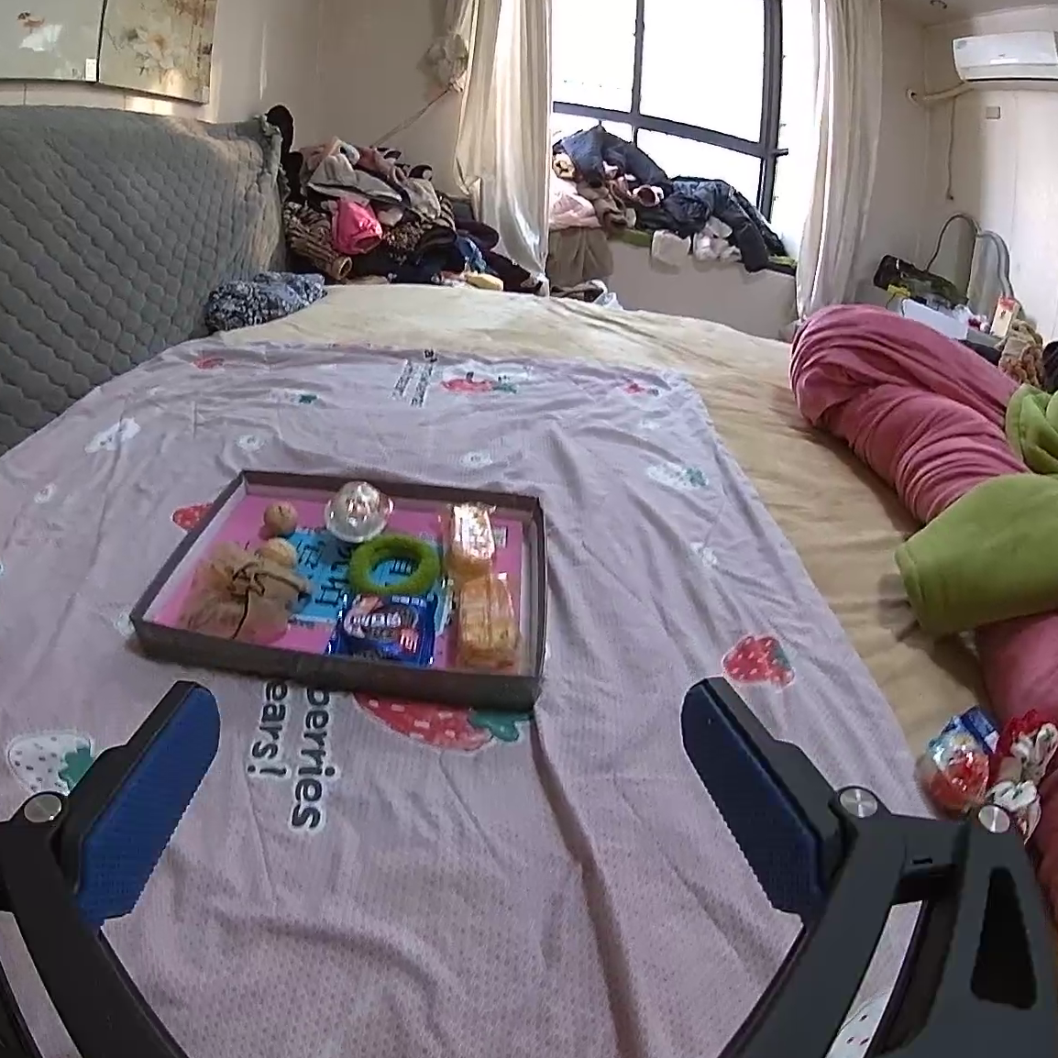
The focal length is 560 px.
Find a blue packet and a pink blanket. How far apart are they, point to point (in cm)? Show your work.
Blue packet: at (375, 627), depth ~ 38.0 cm
Pink blanket: at (915, 404), depth ~ 58.1 cm
Offset in the image plane ~ 74.1 cm
Depth offset = 58.1 - 38.0 = 20.1 cm
Straight-line distance = sqrt(offset in the image plane**2 + depth offset**2) = sqrt(74.1**2 + 20.1**2) = 76.8 cm
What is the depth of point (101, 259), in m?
0.843
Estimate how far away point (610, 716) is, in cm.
34.7
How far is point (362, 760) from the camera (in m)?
0.315
